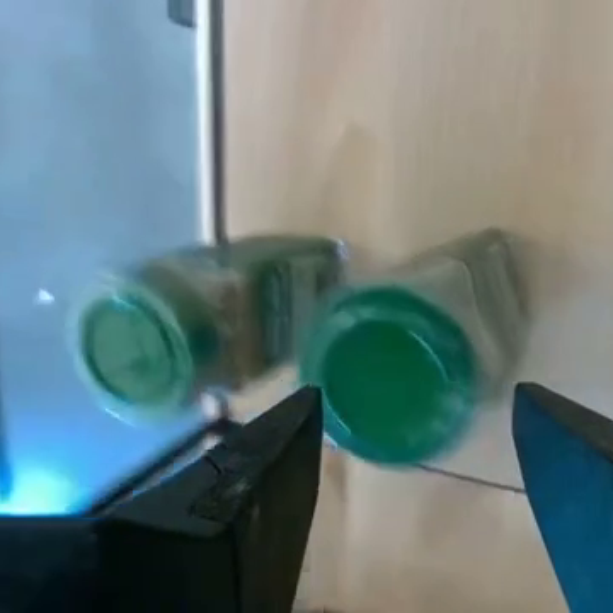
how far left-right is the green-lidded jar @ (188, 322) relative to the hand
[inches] 2.2 in to the left.
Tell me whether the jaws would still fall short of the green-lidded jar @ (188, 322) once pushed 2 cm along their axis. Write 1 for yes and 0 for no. 1
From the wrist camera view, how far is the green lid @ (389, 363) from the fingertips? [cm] 1.9 cm.
